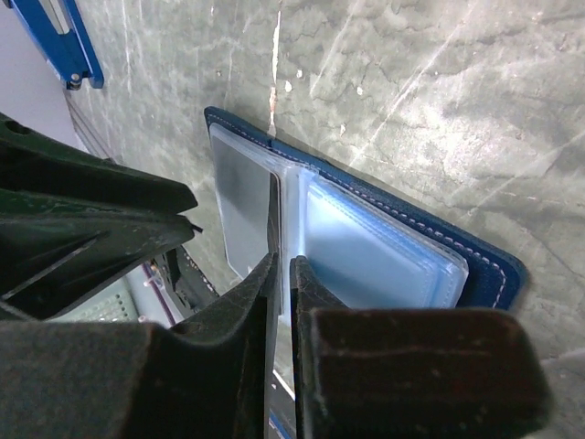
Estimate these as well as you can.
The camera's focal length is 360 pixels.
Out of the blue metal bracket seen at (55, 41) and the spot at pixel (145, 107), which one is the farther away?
the blue metal bracket seen at (55, 41)
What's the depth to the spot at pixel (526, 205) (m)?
Its depth is about 0.083 m.
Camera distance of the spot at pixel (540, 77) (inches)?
Its depth is about 2.9 in.
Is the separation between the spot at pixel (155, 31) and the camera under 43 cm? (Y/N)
Y
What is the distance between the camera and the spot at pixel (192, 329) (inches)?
That's 2.9 in.
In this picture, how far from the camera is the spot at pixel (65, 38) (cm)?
The camera is 33.5 cm from the spot at pixel (65, 38).
